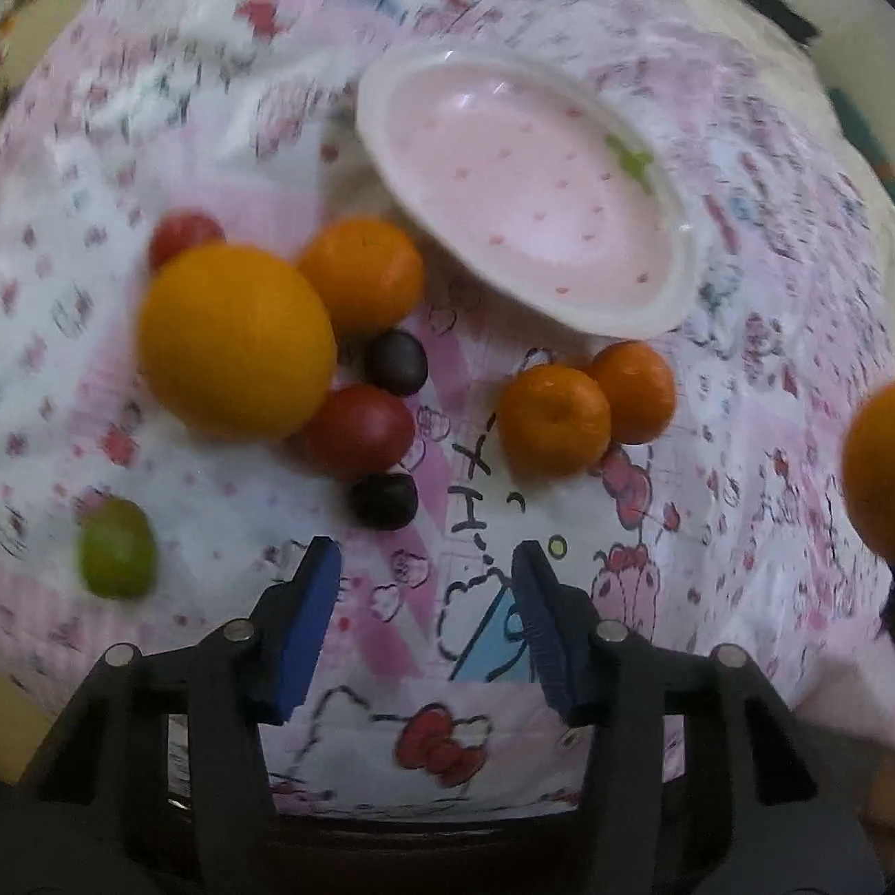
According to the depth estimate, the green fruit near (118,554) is ten centimetres from the camera.
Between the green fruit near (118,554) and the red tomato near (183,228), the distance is eleven centimetres.
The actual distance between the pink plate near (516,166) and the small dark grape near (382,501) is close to eighteen centimetres.
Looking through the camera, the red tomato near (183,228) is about eleven centimetres away.
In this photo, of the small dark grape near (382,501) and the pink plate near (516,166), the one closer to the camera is the small dark grape.
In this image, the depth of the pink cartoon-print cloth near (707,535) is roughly eighteen centimetres.
